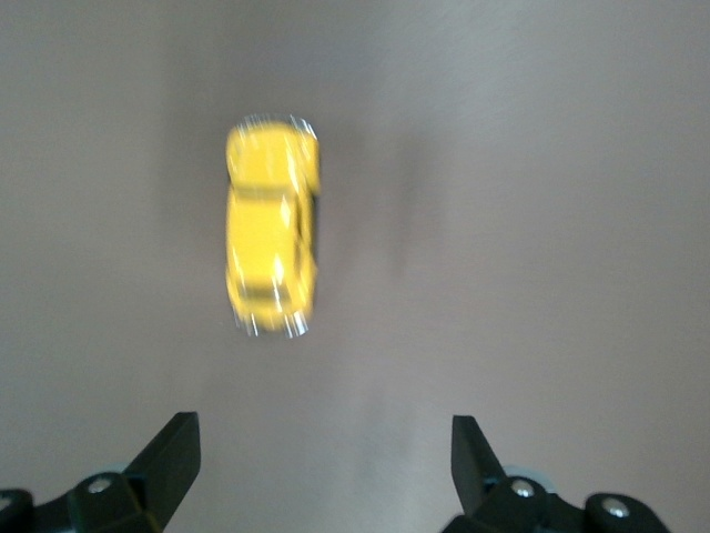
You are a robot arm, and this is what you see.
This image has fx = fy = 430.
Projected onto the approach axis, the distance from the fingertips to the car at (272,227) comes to 4 cm.
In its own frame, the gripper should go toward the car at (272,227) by 3 cm left and 7 cm up.
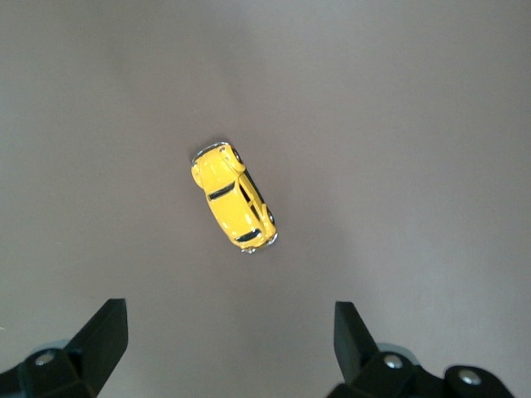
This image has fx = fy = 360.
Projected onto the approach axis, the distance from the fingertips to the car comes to 16 cm.
